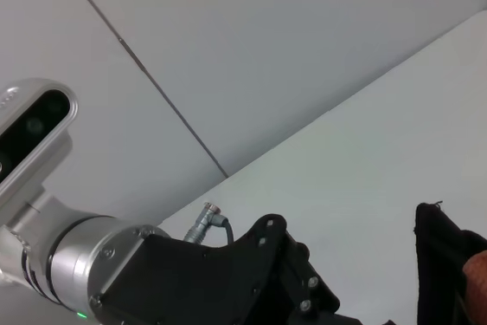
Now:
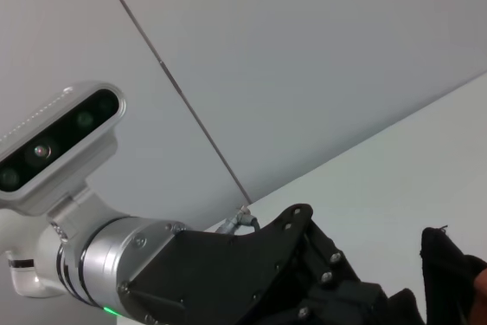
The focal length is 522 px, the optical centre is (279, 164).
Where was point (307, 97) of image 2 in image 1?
[277, 64]
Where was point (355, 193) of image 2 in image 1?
[333, 160]
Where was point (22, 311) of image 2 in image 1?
[2, 304]
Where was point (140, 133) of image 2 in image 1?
[105, 114]
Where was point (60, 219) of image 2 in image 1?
[20, 228]
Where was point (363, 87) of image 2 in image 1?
[334, 50]
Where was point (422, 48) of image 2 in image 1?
[392, 4]
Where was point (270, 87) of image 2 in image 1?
[237, 57]
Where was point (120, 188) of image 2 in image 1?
[90, 172]
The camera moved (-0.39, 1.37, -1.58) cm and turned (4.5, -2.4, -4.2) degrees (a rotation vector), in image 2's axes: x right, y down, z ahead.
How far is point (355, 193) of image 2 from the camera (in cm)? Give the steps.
In image 1: (333, 160)
Lens distortion: small
Corrected for the turn = (333, 160) rotated by (-4.5, 2.4, 4.2) degrees = (354, 206)
Shift in y = 206 - 193 = 13 px
Pixels from centre = 206 - 164 = 42 px
Depth = (focal length * move down - pixels from centre * move ahead) / shift = (522 * 1.37 - 42 * (-1.58)) / 13 = (715.14 - (-66.36)) / 13 = 781.5 / 13 = 60.1 cm
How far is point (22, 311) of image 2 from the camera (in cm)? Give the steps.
In image 1: (2, 304)
Lens distortion: small
Corrected for the turn = (2, 304) rotated by (-4.5, 2.4, 4.2) degrees = (13, 325)
Shift in y = 325 - 311 = 14 px
Pixels from centre = 325 - 164 = 161 px
Depth = (focal length * move down - pixels from centre * move ahead) / shift = (522 * 1.37 - 161 * (-1.58)) / 14 = (715.14 - (-254.38)) / 14 = 969.52 / 14 = 69.3 cm
